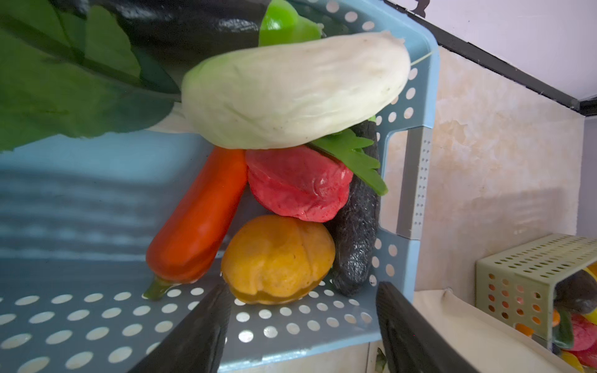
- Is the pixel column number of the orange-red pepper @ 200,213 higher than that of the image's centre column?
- no
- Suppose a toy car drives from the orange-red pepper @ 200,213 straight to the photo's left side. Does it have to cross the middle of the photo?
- no
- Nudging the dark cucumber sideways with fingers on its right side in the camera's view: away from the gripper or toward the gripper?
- toward the gripper
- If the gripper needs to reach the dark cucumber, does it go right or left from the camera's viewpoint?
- right
